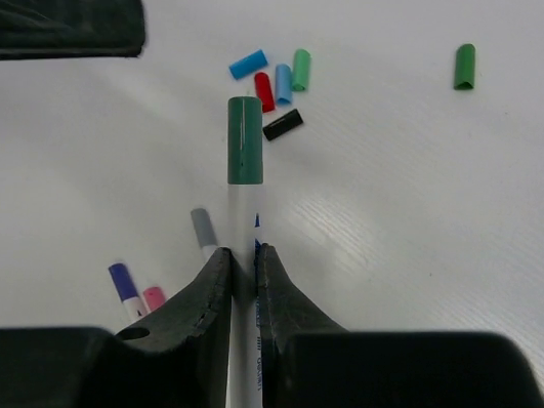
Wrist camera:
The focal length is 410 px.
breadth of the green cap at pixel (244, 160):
1 centimeter
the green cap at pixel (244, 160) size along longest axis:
3 centimeters
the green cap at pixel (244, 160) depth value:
14 centimeters
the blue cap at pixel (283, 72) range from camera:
31 centimeters
